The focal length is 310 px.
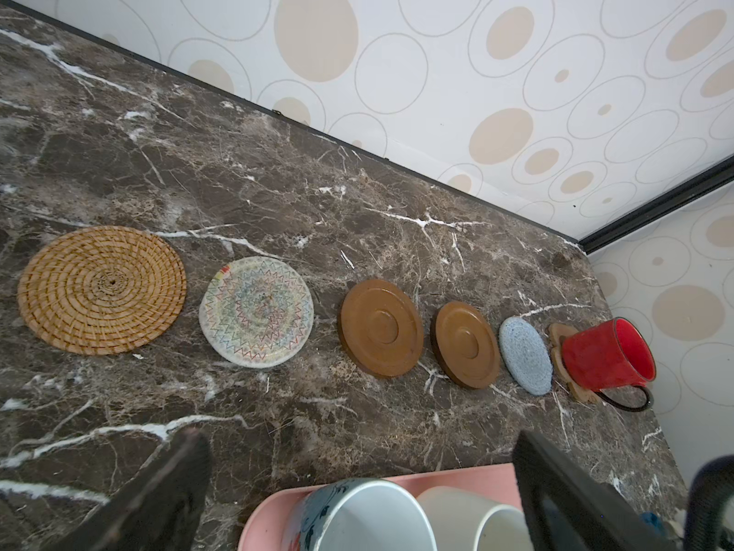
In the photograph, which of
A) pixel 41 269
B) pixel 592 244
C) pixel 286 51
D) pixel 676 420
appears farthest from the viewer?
pixel 592 244

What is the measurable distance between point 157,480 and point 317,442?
0.749 feet

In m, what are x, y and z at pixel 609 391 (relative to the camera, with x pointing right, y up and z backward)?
(0.422, -0.189, -0.541)

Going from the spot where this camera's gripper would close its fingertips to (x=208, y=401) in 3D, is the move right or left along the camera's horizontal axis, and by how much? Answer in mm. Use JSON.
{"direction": "left", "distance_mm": 128}

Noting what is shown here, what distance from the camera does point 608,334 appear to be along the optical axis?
1.472ft

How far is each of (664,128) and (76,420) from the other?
851 mm

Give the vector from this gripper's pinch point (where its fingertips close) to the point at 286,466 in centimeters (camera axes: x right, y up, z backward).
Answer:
(-6.6, -9.9, -16.5)

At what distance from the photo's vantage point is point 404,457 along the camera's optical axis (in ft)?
1.025

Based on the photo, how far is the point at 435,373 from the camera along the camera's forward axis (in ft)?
1.233

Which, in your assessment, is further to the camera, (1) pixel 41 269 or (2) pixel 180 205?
(2) pixel 180 205

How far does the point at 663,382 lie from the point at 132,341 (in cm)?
89.8

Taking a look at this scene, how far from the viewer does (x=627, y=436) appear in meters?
0.510

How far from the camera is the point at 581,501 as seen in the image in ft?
0.226

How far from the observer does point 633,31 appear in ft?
1.353

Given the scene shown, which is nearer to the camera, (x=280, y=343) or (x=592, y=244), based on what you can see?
(x=280, y=343)

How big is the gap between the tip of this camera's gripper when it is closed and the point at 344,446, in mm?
219

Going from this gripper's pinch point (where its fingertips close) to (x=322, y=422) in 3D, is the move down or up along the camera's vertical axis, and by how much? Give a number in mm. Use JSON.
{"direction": "down", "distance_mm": 77}

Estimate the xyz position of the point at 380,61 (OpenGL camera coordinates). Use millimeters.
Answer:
(19, 275, -424)

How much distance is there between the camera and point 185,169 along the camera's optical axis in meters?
0.330

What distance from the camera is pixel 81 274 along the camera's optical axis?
0.242m

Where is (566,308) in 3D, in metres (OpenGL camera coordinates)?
(0.378, -0.059, -0.589)

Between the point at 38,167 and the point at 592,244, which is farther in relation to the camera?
the point at 592,244

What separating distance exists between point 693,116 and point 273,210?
2.289 feet

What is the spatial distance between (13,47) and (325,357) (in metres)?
0.415

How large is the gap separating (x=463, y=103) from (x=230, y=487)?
0.537 metres

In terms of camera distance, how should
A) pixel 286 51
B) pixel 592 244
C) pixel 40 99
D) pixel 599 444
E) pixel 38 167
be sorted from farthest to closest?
1. pixel 592 244
2. pixel 599 444
3. pixel 286 51
4. pixel 40 99
5. pixel 38 167

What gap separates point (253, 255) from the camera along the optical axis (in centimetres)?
32.5
